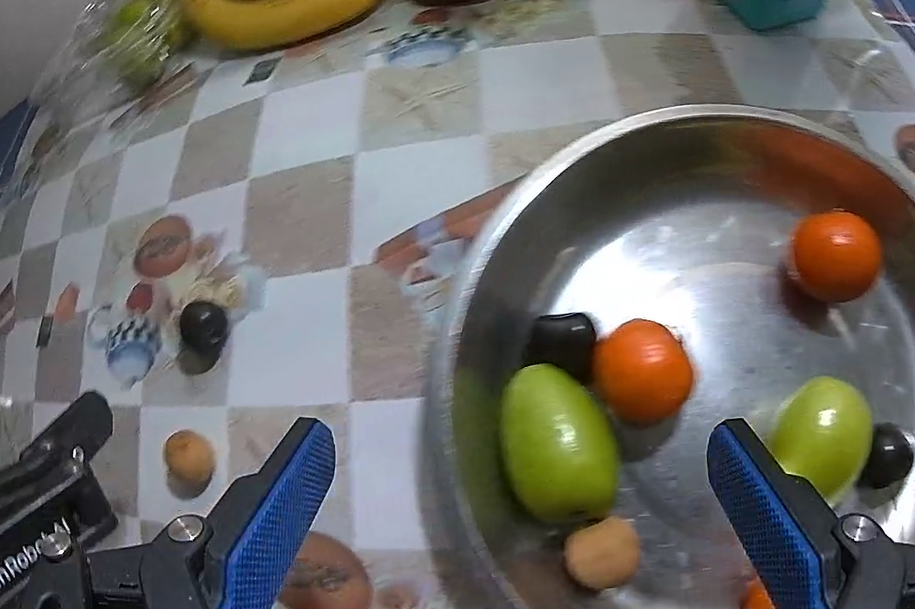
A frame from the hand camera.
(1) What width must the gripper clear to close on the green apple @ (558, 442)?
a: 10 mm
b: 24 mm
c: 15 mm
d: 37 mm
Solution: d: 37 mm
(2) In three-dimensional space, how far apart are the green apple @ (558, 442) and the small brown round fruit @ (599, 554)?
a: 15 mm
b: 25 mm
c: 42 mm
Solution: c: 42 mm
